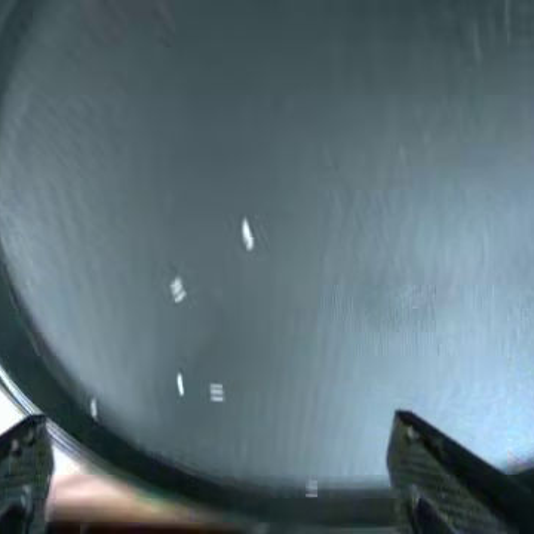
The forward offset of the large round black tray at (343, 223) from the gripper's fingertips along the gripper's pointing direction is 98mm.
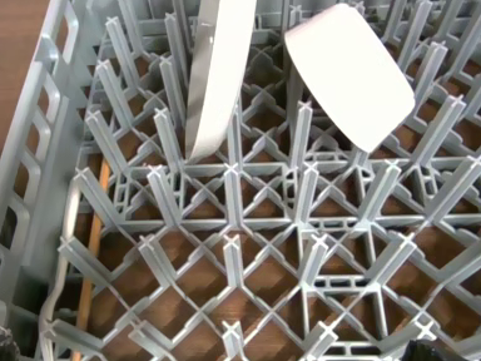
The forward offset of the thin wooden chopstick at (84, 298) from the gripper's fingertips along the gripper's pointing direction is 194mm.
